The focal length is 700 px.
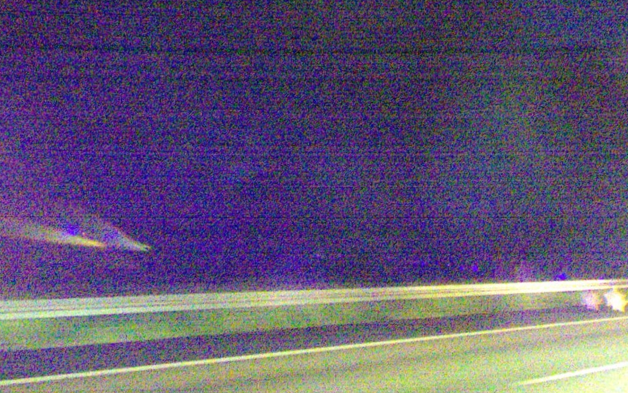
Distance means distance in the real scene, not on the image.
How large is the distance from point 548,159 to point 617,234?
3570 centimetres

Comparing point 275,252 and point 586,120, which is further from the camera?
point 586,120

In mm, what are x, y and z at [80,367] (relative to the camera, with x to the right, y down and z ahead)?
(-3078, 2191, 9362)

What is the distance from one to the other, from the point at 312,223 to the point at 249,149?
7187 mm

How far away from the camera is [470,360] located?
9.74 metres

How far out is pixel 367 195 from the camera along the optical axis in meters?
23.4

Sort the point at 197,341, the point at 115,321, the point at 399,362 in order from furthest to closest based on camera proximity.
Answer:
the point at 115,321
the point at 197,341
the point at 399,362

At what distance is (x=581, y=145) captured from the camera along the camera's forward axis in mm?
29671

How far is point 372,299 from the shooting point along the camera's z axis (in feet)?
54.6

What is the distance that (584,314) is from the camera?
17.4 m

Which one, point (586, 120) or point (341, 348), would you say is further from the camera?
point (586, 120)

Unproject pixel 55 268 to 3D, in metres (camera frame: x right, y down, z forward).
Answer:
(-6.42, 1.75, 17.89)

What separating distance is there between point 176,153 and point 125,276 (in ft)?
17.4

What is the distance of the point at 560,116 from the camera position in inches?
1102

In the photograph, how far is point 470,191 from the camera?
3292 cm

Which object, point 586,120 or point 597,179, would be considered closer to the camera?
point 586,120

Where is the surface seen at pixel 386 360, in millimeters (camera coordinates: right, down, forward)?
(1043, 2260, 9822)

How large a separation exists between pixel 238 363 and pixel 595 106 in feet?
83.8

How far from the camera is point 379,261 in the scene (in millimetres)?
23515

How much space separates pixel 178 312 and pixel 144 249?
673 cm

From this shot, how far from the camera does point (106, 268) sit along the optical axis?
60.5ft

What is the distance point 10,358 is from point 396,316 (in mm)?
9083

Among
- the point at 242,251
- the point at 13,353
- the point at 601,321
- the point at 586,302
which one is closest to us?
the point at 13,353
